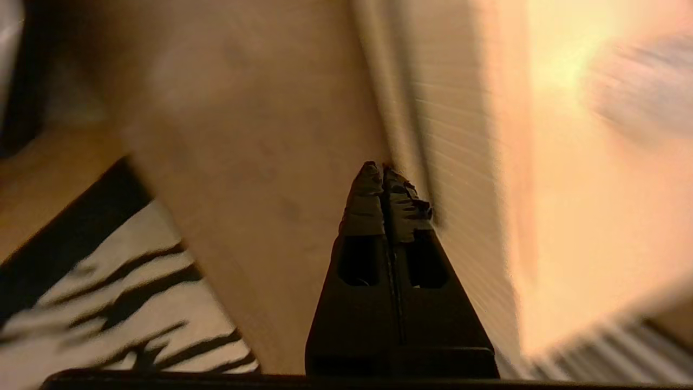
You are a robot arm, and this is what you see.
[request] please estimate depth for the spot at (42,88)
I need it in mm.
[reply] 550
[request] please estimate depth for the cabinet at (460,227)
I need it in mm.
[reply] 448
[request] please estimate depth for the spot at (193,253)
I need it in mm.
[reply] 708
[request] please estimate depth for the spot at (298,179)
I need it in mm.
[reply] 717
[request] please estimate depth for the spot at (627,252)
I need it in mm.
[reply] 382
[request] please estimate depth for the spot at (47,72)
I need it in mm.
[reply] 546
